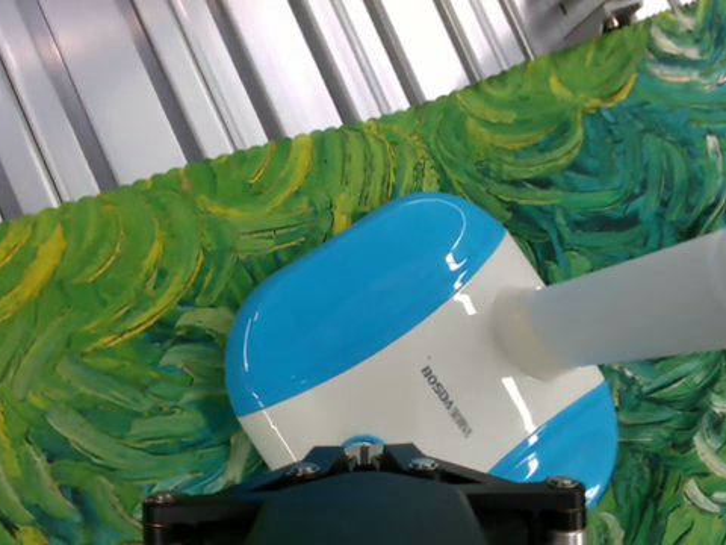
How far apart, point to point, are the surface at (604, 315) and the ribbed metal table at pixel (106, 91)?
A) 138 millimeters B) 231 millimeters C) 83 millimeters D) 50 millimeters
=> B) 231 millimeters
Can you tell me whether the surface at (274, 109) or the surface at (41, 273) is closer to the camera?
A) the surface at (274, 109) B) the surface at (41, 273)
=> B) the surface at (41, 273)
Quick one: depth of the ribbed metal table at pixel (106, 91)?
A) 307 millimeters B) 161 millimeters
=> A) 307 millimeters
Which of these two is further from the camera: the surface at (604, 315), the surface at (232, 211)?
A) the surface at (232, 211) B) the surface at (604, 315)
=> A) the surface at (232, 211)
